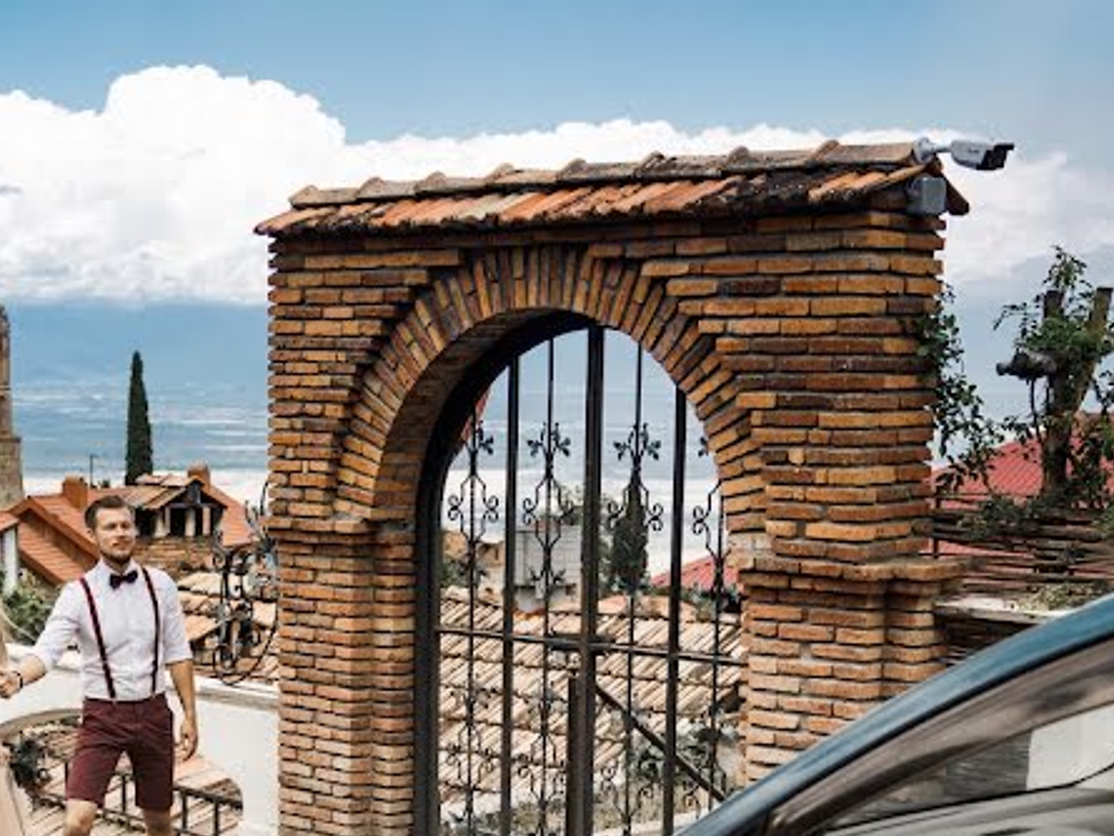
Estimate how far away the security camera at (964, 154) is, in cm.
802.3
